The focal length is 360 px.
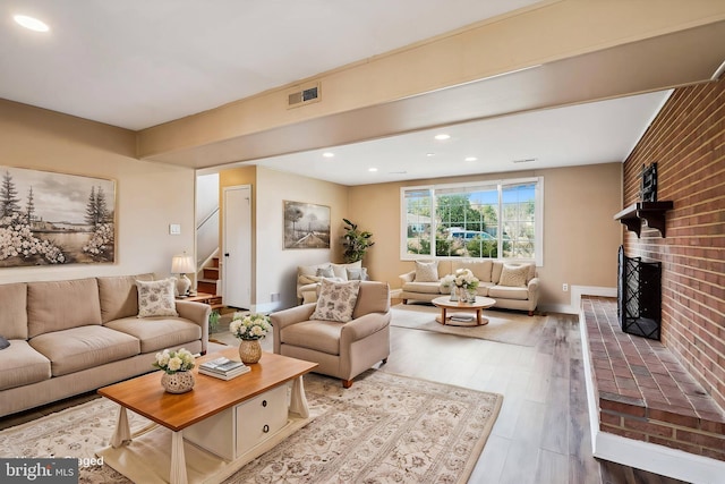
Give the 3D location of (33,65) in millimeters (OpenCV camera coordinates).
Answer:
(-2361, -1268, 2602)

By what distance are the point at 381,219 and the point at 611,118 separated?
4.83m

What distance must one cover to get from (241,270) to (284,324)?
10.3 feet

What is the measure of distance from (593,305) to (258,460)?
4.41 meters

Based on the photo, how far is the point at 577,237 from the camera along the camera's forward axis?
5988 mm

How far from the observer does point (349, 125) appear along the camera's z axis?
9.73 feet

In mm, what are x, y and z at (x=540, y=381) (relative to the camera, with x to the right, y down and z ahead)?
(1587, 1239, 3225)

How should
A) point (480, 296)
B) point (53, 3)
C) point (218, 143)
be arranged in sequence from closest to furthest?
1. point (53, 3)
2. point (218, 143)
3. point (480, 296)

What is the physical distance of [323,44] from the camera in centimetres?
232

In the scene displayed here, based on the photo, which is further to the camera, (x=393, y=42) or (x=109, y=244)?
(x=109, y=244)

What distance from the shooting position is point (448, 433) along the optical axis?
2.37 meters

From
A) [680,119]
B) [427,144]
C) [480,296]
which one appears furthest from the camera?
[480,296]

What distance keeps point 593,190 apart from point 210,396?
6204mm

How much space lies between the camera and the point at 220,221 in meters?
6.60

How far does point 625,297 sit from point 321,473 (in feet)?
10.5

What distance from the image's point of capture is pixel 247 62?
2553 mm

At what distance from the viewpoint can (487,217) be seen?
6879 mm

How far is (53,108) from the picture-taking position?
11.3 ft

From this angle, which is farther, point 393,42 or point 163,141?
point 163,141

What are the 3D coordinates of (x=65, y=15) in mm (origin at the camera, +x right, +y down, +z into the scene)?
(-1664, -1268, 2029)

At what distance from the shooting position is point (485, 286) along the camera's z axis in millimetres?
6230

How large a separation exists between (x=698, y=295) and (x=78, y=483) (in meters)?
3.73
